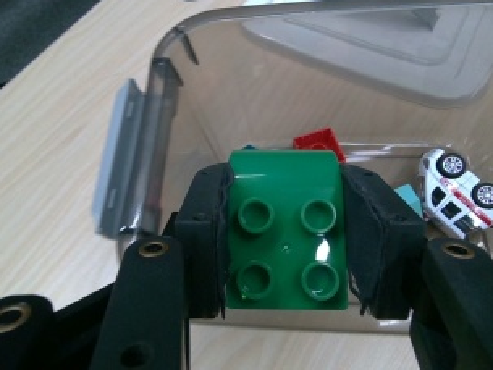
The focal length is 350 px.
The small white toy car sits 9 inches from the camera.
